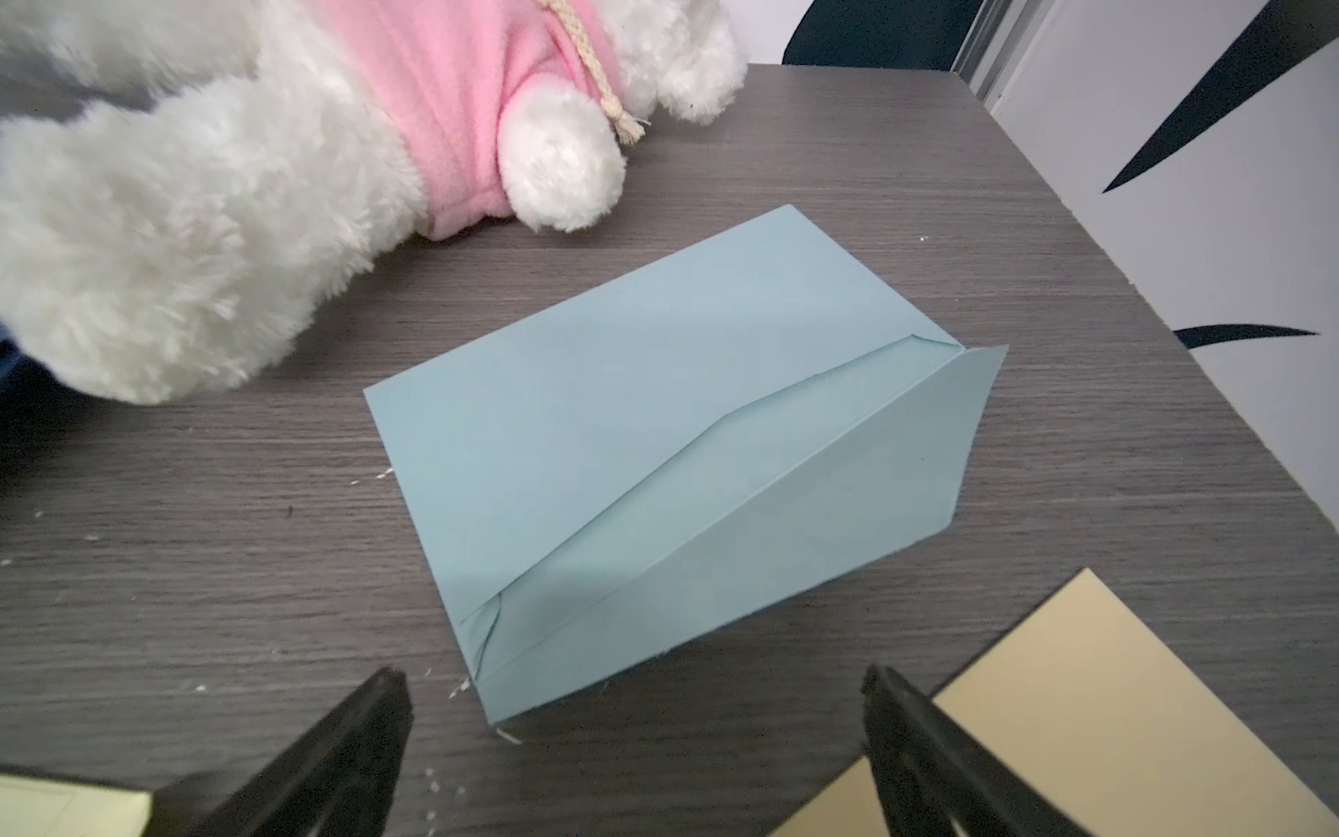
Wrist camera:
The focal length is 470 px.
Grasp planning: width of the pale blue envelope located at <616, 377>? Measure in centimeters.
13.8 cm
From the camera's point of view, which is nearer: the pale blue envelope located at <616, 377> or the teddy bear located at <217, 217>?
the teddy bear
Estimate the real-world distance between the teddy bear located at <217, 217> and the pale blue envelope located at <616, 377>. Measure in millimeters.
120 mm
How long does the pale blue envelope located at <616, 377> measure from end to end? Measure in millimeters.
219 mm
